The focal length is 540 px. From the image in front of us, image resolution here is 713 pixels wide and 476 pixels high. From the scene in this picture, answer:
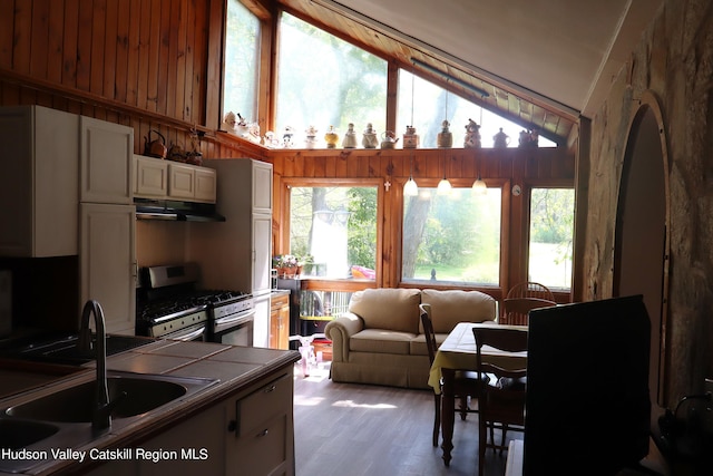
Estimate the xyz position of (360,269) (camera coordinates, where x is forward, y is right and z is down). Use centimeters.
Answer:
(649, 5, 37)

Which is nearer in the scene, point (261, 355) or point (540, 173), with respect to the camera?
point (261, 355)

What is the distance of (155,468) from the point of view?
1.70 metres

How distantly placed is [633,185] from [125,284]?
3.07 metres

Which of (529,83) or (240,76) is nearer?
(529,83)

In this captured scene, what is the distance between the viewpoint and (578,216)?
4250 millimetres

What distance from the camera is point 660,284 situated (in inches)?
101

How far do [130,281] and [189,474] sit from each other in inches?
81.2

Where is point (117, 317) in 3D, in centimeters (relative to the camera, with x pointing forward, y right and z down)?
(352, -155, 51)

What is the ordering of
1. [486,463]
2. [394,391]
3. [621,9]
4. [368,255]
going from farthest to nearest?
[368,255], [394,391], [486,463], [621,9]

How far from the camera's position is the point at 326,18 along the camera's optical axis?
245 inches

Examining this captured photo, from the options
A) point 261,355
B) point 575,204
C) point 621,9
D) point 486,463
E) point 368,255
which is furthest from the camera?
point 368,255

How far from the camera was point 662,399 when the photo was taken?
1797 mm

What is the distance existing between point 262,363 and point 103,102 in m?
2.63

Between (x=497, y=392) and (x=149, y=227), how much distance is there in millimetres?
3189

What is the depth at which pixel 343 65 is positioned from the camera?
6.57 meters

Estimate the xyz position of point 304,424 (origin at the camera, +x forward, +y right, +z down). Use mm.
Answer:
(4258, -407, 1462)

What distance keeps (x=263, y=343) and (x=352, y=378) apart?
953mm

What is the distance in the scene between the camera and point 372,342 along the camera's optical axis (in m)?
5.36

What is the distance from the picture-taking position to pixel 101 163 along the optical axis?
11.1ft

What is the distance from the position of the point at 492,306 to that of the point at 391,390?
4.52ft

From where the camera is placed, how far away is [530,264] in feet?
19.7

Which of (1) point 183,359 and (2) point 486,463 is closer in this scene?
(1) point 183,359
